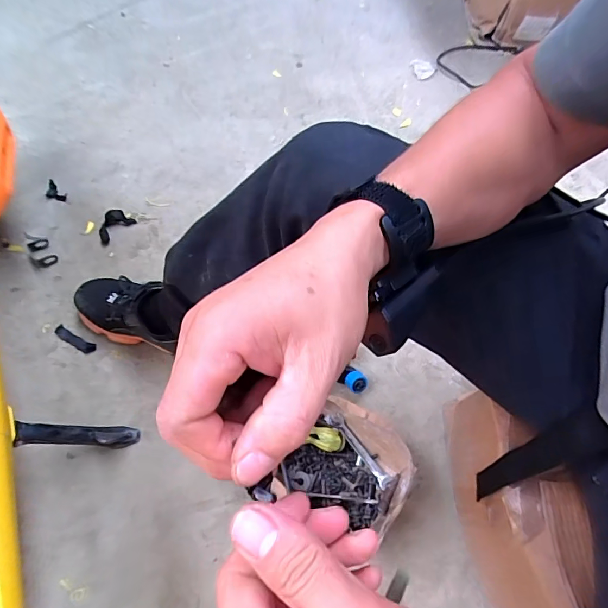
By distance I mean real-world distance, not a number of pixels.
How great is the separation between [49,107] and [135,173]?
34.6cm

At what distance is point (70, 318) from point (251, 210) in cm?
50.4

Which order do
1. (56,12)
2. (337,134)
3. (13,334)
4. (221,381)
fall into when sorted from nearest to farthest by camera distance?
(221,381)
(337,134)
(13,334)
(56,12)

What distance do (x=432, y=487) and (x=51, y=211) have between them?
0.88 meters

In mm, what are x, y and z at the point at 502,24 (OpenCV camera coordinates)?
(501, -707, 1050)

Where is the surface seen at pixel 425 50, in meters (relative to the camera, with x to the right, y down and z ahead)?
(0.322, -0.673, 1.097)

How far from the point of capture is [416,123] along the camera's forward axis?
98.5 centimetres

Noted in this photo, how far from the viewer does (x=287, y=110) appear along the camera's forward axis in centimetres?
99.9

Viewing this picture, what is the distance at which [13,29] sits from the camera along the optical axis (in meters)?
1.13

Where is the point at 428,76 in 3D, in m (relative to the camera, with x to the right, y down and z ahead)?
(0.316, -0.580, 1.056)

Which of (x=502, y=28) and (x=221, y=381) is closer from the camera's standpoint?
(x=221, y=381)

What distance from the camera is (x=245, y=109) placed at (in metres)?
0.99

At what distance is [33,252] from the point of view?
761mm

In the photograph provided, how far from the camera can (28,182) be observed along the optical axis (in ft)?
2.84

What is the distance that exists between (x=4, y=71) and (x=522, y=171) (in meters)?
1.34

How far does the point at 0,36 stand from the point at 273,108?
839mm

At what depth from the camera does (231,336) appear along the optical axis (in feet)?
0.54

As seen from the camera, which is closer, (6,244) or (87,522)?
(87,522)

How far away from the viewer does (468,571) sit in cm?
57.8

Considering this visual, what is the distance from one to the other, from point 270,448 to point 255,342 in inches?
1.71

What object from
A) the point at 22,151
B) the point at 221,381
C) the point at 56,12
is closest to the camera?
the point at 221,381

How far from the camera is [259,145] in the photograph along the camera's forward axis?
953 millimetres

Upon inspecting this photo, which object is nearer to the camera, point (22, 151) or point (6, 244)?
point (6, 244)
